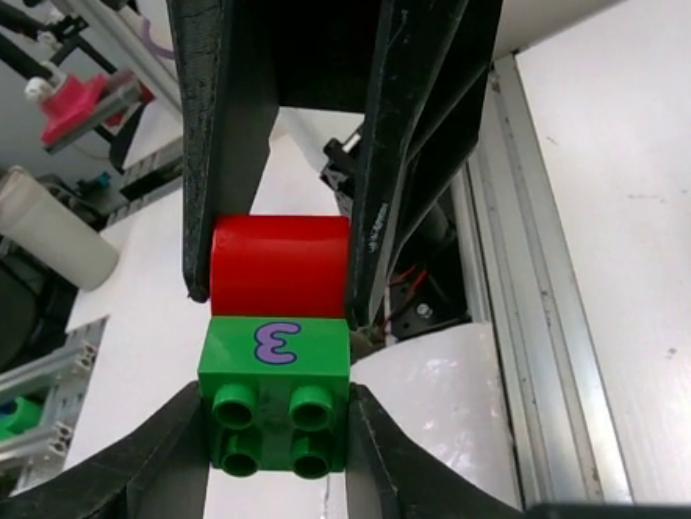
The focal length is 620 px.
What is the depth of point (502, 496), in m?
0.405
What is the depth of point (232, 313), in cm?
14.3
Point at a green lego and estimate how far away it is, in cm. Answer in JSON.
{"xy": [272, 375], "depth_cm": 12.6}
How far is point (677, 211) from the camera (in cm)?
45.2
